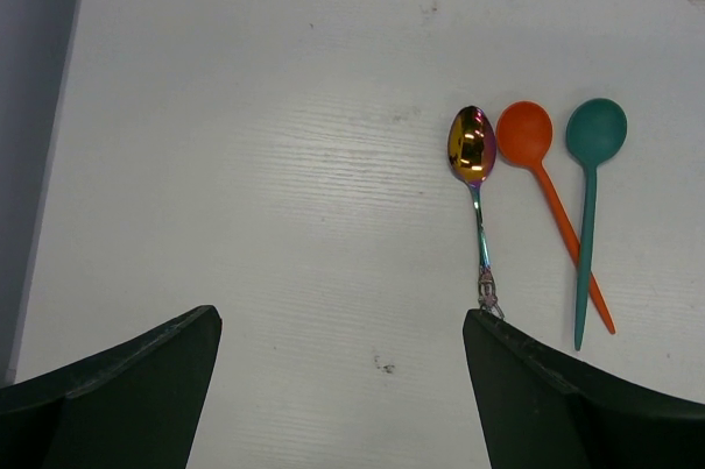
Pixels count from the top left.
Q: Suppose an object were set at the exact midpoint of the iridescent spoon at [472, 144] and the teal spoon at [597, 127]. Would it show up right of the iridescent spoon at [472, 144] in the image?
A: yes
Q: If this photo were printed on clear film and viewed from the back, would the iridescent spoon at [472, 144] be on the left or right of the teal spoon at [597, 127]?
A: right
